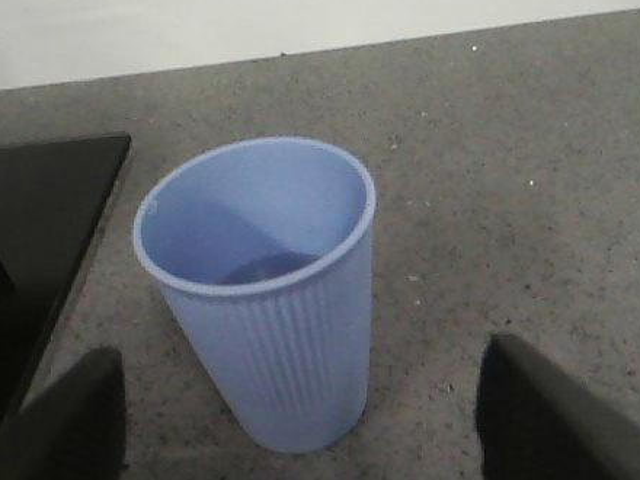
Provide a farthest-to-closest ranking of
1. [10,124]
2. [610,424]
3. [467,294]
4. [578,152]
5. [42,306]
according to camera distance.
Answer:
[10,124]
[578,152]
[42,306]
[467,294]
[610,424]

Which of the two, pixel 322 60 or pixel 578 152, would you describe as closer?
pixel 578 152

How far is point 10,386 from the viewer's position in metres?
0.330

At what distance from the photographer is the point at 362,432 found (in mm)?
291

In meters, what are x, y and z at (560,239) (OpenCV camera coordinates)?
(0.120, -0.001, 0.358)

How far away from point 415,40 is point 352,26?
0.049m

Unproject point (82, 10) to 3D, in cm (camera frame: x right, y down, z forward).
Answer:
(-18.0, -17.4, 53.0)

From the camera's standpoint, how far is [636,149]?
15.92 inches

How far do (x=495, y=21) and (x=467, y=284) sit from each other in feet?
0.899

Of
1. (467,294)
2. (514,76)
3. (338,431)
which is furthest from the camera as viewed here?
(514,76)

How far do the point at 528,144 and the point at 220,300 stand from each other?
0.269 meters

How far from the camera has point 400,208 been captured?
15.51 inches

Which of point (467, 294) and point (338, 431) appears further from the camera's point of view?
point (467, 294)

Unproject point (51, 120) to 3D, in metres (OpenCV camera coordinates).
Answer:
(-0.201, -0.090, 0.527)

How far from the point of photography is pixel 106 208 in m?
0.433

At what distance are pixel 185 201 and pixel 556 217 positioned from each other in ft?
0.664

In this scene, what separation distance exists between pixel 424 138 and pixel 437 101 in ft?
0.144

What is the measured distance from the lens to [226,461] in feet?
0.951

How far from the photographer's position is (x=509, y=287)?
339 millimetres

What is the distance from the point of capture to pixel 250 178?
0.900 ft

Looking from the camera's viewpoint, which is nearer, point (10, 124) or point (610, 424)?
point (610, 424)

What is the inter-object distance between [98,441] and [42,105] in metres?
0.499

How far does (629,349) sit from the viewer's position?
0.303m
